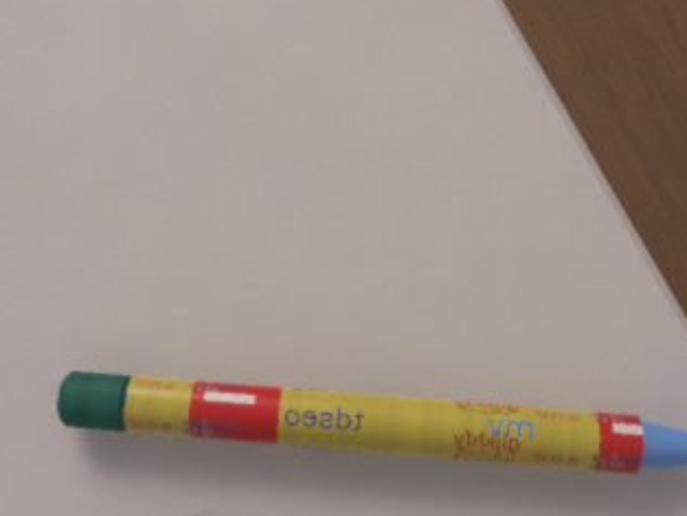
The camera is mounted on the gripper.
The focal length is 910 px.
Input: Measure the pen at <387, 424> to the spot at <642, 512>, straight line.
Output: 4.5 centimetres
Input: At what distance from the camera does the pen at <387, 424> appear?
Output: 14.6 centimetres
Input: Checking: how far is the spot at <268, 427> from my camera right now?
Output: 14.7 centimetres
